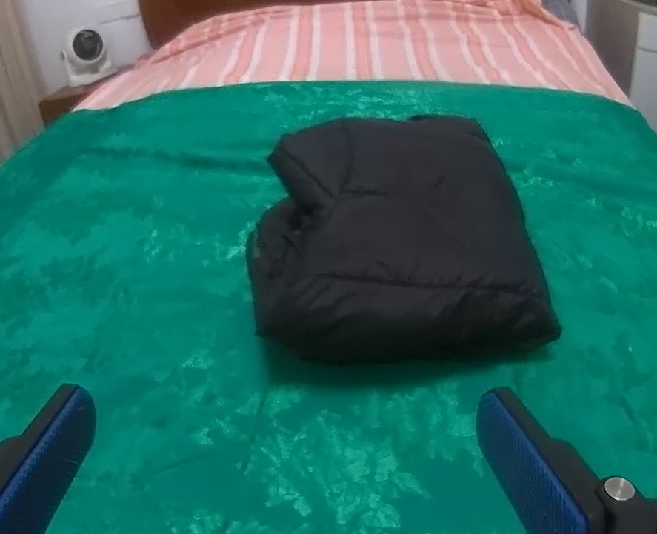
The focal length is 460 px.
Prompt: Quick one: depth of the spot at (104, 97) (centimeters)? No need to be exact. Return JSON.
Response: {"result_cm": 143}

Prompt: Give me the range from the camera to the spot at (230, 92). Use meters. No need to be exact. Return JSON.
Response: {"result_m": 1.23}

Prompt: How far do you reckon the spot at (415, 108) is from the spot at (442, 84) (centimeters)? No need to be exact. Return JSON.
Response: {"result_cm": 21}

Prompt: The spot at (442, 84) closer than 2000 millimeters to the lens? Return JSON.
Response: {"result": true}

